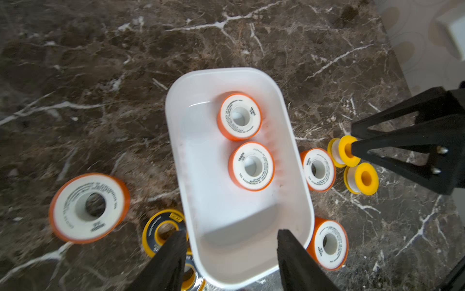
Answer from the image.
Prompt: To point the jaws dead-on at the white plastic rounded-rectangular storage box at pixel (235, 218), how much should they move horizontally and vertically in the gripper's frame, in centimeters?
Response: 0.7 cm right, then 12.1 cm down

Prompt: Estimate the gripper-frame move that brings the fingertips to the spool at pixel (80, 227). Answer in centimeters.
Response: 16.9 cm left, then 7.1 cm down, then 6.1 cm forward

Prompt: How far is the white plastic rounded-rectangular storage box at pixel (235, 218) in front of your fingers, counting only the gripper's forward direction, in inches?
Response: 4.5 in

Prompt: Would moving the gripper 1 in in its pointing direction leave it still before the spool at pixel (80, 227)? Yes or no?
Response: yes

